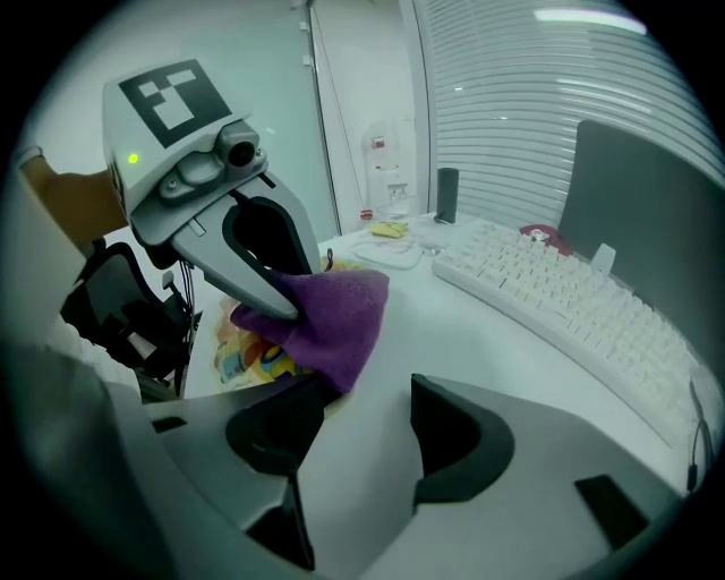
Need depth of the purple cloth @ (326, 315) from the camera. Measure in centimetres.
about 10.9 cm
Need depth of pixel (329, 349) from the camera. Measure in centimetres.
about 10.7 cm
Need depth of pixel (241, 263) from the camera. Measure in centimetres.
about 9.4 cm
Need depth of pixel (325, 331) from the camera. Measure in centimetres.
about 10.9 cm
Need depth of pixel (523, 281) from the camera. Measure in centimetres.
about 13.0 cm
